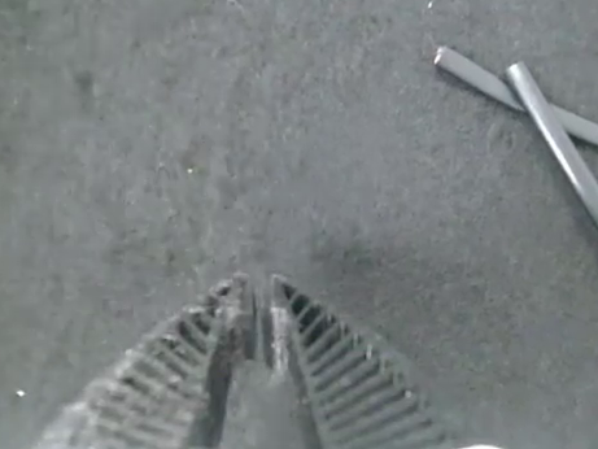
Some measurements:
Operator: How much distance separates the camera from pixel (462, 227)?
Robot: 148 millimetres.
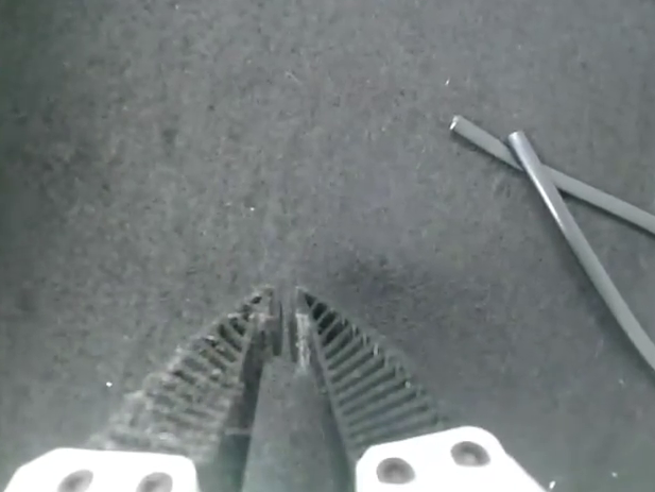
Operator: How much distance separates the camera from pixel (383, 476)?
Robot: 76 millimetres.
